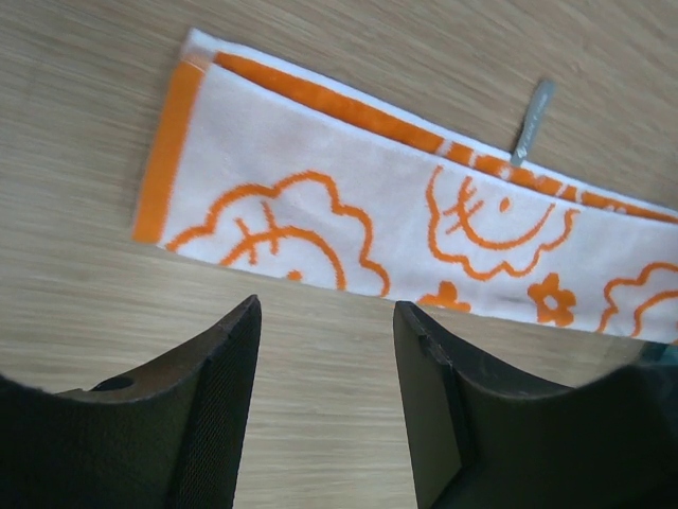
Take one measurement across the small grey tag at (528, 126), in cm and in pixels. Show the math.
Physical size ≈ 6.6 cm
Edges: (513, 165), (548, 80)
Size in the image = √((548 − 513)² + (165 − 80)²) = 92 px
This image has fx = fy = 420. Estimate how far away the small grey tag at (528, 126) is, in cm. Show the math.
Distance = focal length × physical size / size in the image = 420 × 6.6 / 92 = 30.1 cm
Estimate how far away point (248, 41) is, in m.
0.23
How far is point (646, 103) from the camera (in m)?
0.34
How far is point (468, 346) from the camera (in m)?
0.10
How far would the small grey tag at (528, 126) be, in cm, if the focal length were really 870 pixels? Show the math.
Distance = focal length × physical size / size in the image = 870 × 6.6 / 92 = 62.4 cm
